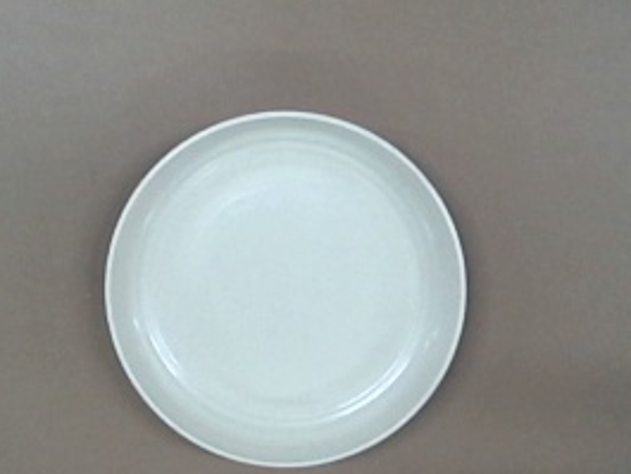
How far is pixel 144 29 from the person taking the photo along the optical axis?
0.518 meters

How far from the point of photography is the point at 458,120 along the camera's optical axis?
522mm

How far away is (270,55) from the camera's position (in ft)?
1.702

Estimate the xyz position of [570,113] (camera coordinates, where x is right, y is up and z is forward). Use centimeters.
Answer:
(14.2, 6.9, 52.2)

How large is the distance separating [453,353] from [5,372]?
0.856 ft

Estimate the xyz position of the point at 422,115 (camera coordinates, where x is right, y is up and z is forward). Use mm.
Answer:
(60, 68, 522)

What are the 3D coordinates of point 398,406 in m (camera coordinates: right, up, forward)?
(0.047, -0.095, 0.519)

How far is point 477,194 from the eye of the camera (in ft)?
1.727

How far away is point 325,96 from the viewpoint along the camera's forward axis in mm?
521

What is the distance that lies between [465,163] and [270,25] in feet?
0.440

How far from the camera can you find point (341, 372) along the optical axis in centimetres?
53.1

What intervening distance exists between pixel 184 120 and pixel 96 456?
20.5 centimetres

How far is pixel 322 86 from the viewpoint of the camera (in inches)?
20.50

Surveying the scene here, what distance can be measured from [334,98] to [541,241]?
143mm

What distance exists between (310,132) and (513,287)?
5.74 inches

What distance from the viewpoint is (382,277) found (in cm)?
52.5

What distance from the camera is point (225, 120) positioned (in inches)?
20.62

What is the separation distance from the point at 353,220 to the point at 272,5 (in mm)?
128
